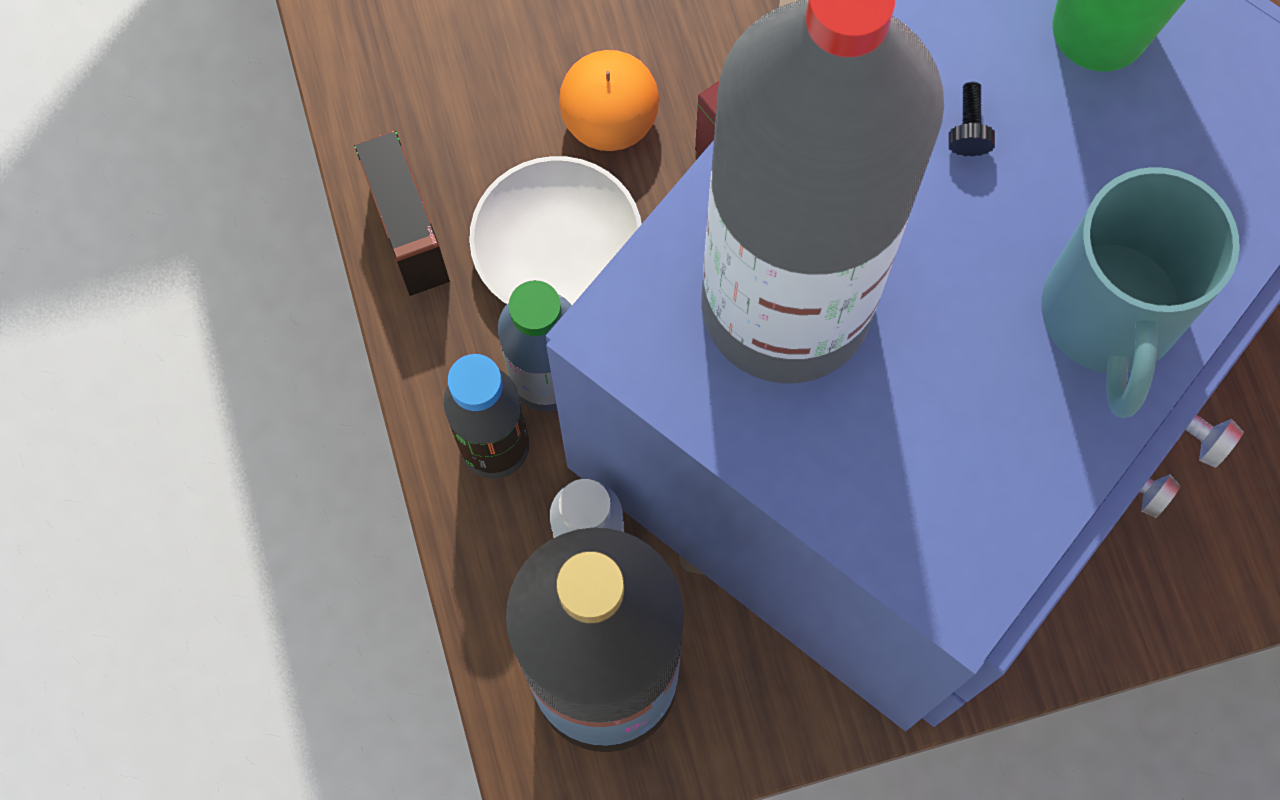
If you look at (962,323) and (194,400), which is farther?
(194,400)

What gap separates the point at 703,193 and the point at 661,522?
236 mm

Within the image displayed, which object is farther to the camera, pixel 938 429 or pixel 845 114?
pixel 938 429

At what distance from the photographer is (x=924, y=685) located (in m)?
0.964

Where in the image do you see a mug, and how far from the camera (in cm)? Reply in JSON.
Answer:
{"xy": [1148, 260], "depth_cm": 92.5}

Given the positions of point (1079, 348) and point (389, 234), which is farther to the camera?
point (389, 234)

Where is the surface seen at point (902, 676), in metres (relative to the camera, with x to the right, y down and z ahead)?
(0.143, 0.151, 0.983)

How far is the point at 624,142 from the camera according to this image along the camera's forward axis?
1184 millimetres

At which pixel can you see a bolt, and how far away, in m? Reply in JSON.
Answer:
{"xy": [971, 126], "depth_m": 0.926}

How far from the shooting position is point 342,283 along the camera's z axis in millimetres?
2009

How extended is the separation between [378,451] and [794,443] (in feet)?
3.646

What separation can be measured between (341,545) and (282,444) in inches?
5.17

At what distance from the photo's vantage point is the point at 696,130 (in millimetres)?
1186

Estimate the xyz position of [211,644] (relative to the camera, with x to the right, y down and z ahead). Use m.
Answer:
(-0.449, 0.256, 1.894)

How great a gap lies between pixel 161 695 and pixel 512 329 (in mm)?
984

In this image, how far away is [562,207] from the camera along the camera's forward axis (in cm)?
120.2

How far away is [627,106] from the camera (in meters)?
1.166

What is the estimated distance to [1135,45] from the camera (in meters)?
0.928

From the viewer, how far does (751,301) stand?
81.6 centimetres
